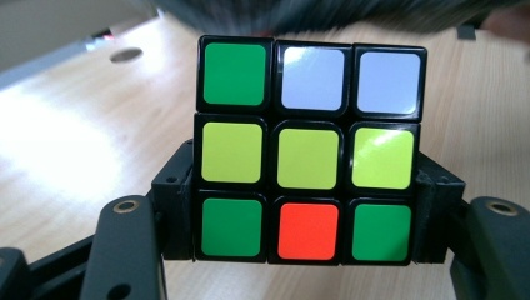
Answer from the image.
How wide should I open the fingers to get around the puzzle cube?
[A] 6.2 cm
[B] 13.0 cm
A
